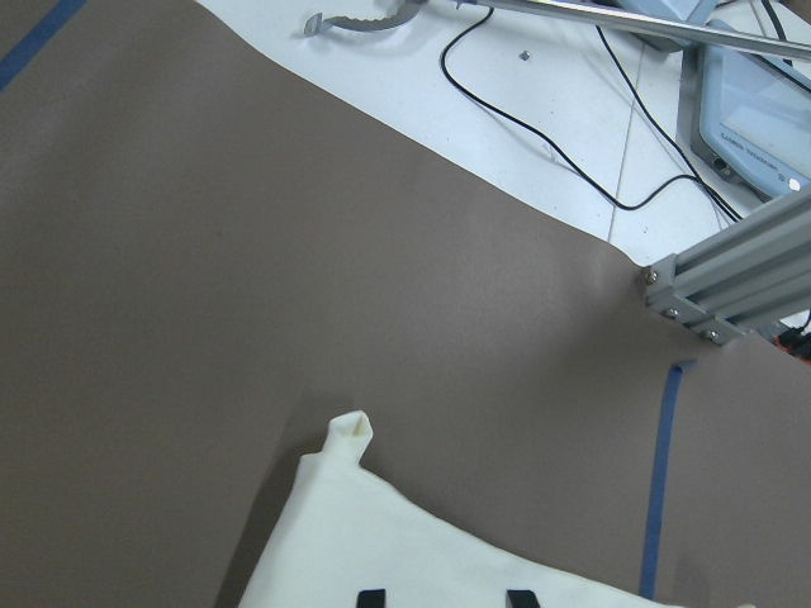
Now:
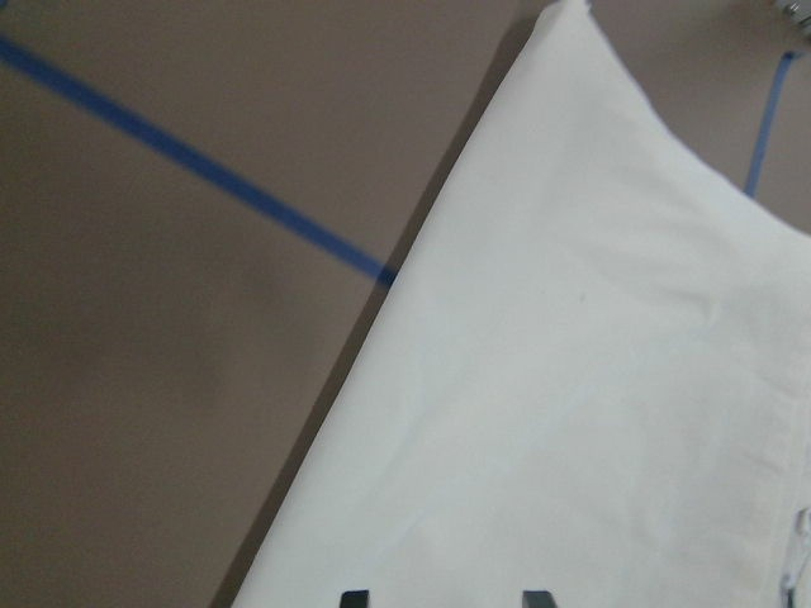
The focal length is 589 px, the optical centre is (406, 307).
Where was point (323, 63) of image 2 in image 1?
out of view
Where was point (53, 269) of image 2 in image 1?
out of view
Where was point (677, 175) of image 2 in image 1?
out of view
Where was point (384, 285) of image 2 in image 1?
out of view
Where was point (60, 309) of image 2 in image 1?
out of view
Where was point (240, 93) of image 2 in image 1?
out of view
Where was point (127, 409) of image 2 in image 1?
out of view
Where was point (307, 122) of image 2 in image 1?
out of view
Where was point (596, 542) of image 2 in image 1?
out of view
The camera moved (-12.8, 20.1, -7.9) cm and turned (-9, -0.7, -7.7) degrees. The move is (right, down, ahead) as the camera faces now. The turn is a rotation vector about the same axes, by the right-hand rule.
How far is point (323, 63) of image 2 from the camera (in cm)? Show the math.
Match in image 1: out of view, so can't triangulate
Depth by eye ≈ 28.8 cm
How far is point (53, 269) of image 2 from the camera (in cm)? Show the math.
Match in image 1: out of view, so can't triangulate
Depth by eye ≈ 22.5 cm
